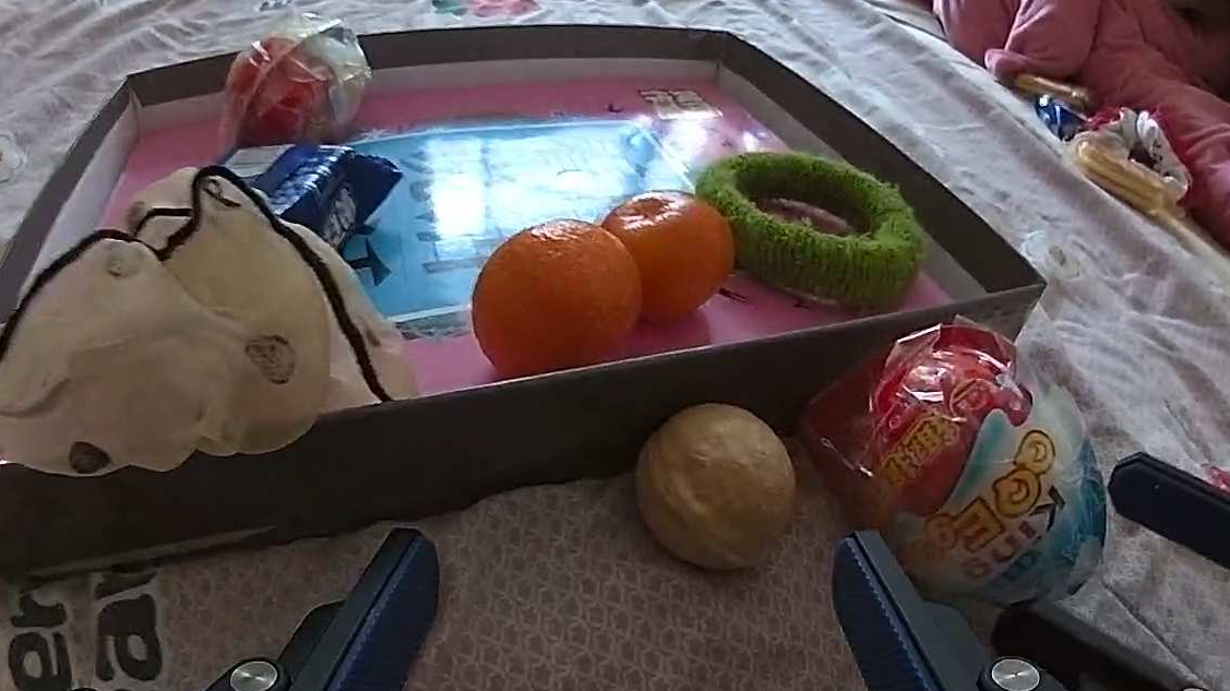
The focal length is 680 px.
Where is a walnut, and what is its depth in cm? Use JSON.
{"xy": [716, 485], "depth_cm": 12.6}
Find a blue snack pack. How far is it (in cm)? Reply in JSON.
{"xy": [321, 188], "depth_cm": 16.9}
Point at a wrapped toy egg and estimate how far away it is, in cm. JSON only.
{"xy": [296, 79], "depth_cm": 19.8}
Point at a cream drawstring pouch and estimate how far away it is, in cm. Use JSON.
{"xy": [184, 335], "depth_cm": 8.0}
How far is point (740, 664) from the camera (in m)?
0.126
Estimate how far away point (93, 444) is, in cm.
7.3
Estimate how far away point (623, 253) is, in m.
0.154
